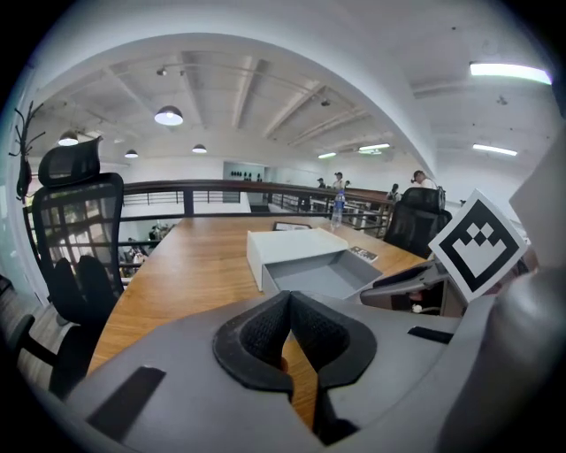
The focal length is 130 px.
With the spot at pixel column 295, row 298 as zero, what's the depth of the spot at pixel column 197, row 184?
A) 0.30m B) 0.64m
B
What is the depth value of the spot at pixel column 210, row 126?
A) 2.04m B) 0.50m C) 4.10m D) 1.01m
C
Is the spot at pixel column 393, row 157 less than 2m away from where the picture was taken?
A) No B) Yes
A
Let me know the depth of the spot at pixel column 214, row 172.
A) 5.00m B) 2.87m
A
Assess if the spot at pixel column 332, row 143 is at a larger distance from the camera than the spot at pixel column 362, row 112.
A) Yes B) No
A
